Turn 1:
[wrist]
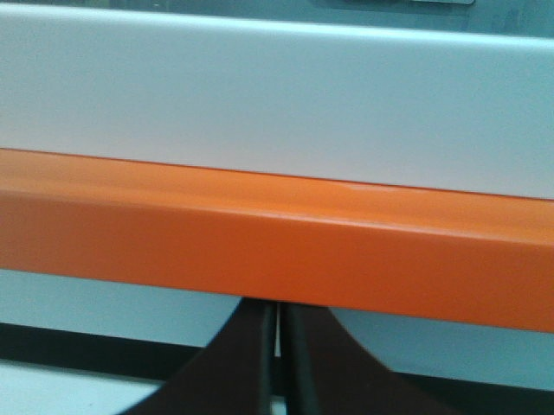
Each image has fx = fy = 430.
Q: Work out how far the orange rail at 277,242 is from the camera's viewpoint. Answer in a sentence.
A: The orange rail at 277,242 sits about 103 mm away.
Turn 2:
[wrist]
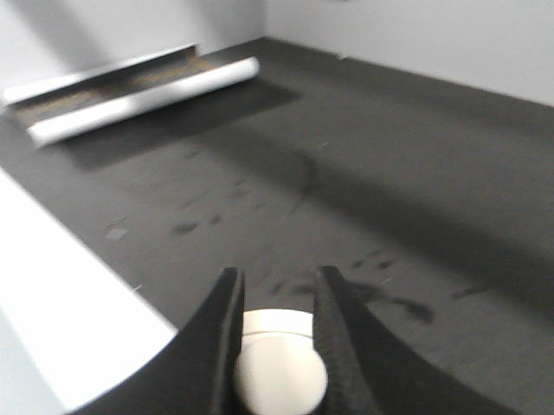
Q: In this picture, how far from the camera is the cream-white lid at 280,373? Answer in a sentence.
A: Its depth is about 86 mm.
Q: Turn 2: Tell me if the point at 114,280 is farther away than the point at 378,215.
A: nope
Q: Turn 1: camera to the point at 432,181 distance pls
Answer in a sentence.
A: Its depth is about 126 mm.
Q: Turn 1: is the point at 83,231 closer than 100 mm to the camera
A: nope
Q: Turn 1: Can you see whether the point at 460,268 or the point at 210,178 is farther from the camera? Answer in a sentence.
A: I'd go with the point at 210,178.
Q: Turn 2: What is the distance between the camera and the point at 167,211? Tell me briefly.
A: About 509 mm.
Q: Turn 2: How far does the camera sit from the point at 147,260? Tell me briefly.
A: Roughly 437 mm from the viewpoint.
